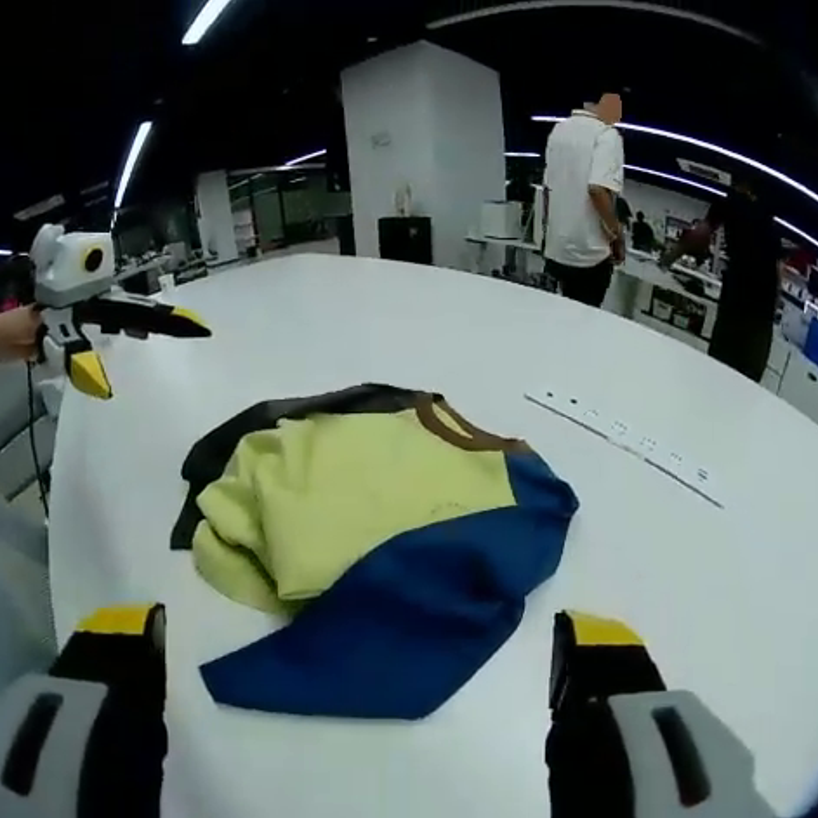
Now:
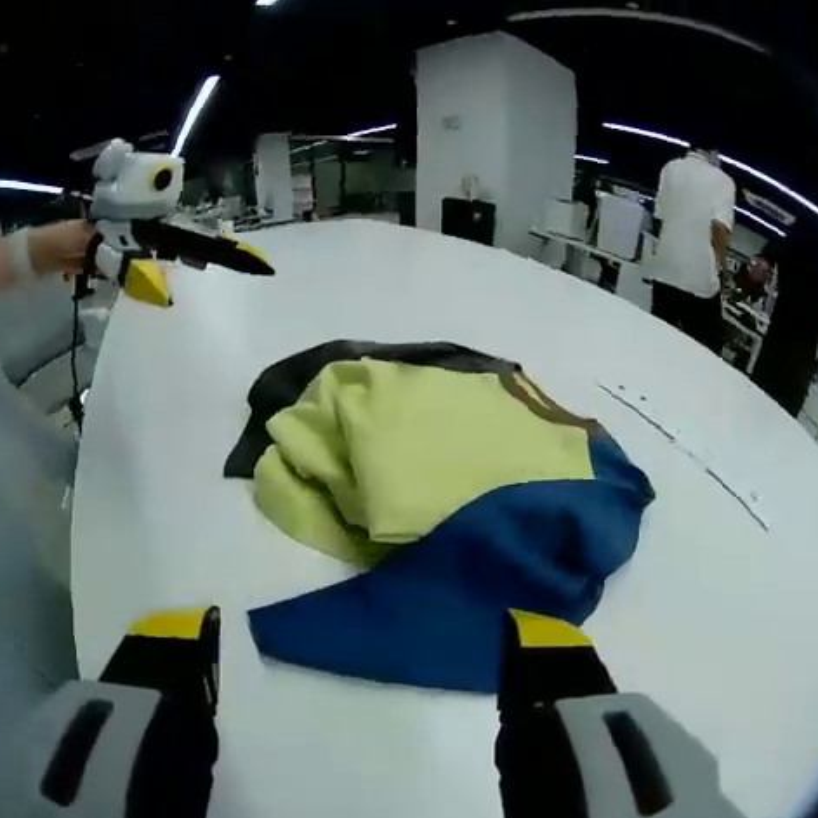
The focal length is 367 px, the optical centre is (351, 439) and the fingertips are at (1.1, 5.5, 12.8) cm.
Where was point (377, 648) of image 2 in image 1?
[306, 687]
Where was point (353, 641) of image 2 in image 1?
[284, 683]
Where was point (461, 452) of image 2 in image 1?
[365, 504]
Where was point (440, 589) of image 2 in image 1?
[356, 632]
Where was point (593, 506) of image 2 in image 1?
[507, 532]
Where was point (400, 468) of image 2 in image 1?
[301, 531]
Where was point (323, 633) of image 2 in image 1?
[264, 678]
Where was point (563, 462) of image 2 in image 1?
[480, 490]
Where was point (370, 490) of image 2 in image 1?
[277, 554]
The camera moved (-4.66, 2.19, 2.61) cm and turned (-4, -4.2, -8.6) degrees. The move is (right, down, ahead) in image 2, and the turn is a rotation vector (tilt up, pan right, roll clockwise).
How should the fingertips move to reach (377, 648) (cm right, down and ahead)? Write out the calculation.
Match in image 1: (306, 687)
Lens distortion: too large to triangulate
Estimated depth ≈ 16.1 cm
Right of the camera ≈ 1.3 cm
Down from the camera ≈ 10.4 cm
Offset = (right, down, depth) − fingertips = (1.3, 10.4, 16.1) − (1.1, 5.5, 12.8) = (0.2, 4.9, 3.3) cm
If I closed now, would that point be between the fingertips? no
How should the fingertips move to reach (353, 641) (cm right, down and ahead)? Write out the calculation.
Match in image 1: (284, 683)
Lens distortion: too large to triangulate
Estimated depth ≈ 16.4 cm
Right of the camera ≈ 0.1 cm
Down from the camera ≈ 10.1 cm
Offset = (right, down, depth) − fingertips = (0.1, 10.1, 16.4) − (1.1, 5.5, 12.8) = (-1.0, 4.6, 3.6) cm
If I closed now, would that point be between the fingertips? no
